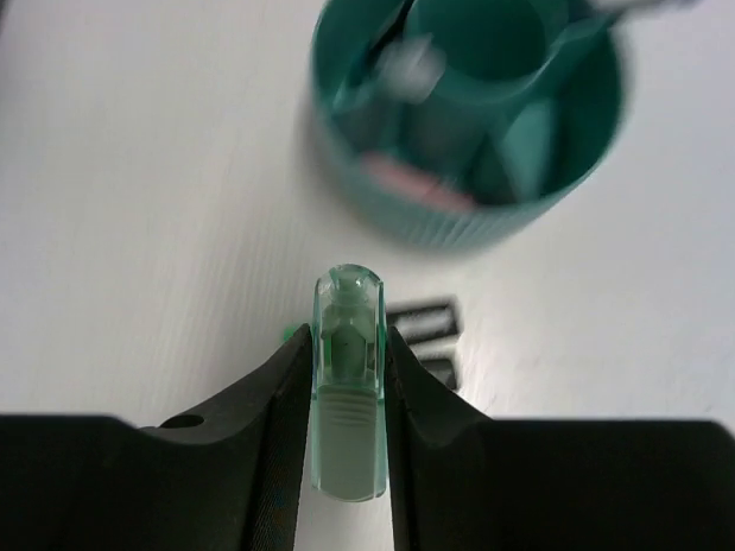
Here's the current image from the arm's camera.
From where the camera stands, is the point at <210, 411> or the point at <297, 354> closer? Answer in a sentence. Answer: Looking at the point at <210, 411> and the point at <297, 354>, the camera sits closer to the point at <210, 411>.
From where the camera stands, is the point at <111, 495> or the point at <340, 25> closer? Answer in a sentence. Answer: Looking at the point at <111, 495> and the point at <340, 25>, the camera sits closer to the point at <111, 495>.
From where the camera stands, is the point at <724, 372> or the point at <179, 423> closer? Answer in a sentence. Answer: Looking at the point at <724, 372> and the point at <179, 423>, the camera sits closer to the point at <179, 423>.
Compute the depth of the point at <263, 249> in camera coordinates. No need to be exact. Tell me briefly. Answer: The camera depth at the point at <263, 249> is 0.30 m.
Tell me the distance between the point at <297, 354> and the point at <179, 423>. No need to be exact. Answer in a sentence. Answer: The distance of the point at <297, 354> from the point at <179, 423> is about 0.05 m.
